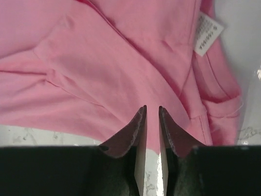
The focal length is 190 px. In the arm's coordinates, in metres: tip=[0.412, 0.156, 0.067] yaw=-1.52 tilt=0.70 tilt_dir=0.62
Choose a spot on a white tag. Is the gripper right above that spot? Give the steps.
White tag: at (209, 37)
Where the gripper would land: (172, 93)
Gap right in the image ≈ 0.031 m
Gap up in the image ≈ 0.055 m
Image right, in the arm's axes = (cos(yaw), sin(yaw)) = (cos(-1.52), sin(-1.52)) = (0.051, -0.999)
Image up, in the arm's axes = (-sin(yaw), cos(yaw)) = (0.999, 0.051)
Move = gap right × image right + gap up × image up = 0.031 × (0.051, -0.999) + 0.055 × (0.999, 0.051) = (0.057, -0.028) m
Goal = tip + move = (0.412, 0.156) + (0.057, -0.028) = (0.469, 0.128) m
Length of the move = √(0.057² + (-0.028)²) = 0.064 m
Lined up (within 0.02 m)? 0.064 ≥ 0.02, so no
